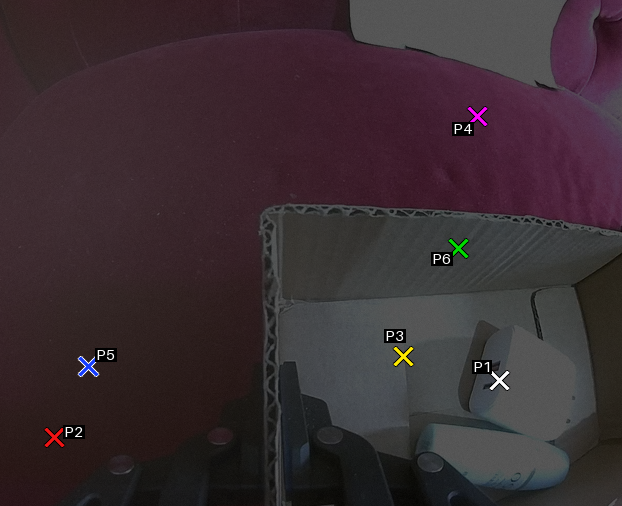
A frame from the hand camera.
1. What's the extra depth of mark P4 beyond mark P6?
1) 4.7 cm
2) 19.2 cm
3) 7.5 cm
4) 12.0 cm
4)
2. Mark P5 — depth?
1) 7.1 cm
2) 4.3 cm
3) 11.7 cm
3)
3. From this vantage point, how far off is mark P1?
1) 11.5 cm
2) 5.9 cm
1)
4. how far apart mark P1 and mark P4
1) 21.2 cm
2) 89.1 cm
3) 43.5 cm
1)
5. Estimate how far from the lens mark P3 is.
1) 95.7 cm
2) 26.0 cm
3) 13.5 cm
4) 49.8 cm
3)
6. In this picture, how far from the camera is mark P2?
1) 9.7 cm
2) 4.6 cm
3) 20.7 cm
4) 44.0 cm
1)
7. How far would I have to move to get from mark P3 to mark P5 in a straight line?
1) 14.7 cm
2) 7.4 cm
1)
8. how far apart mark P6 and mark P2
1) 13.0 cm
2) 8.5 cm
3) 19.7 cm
3)
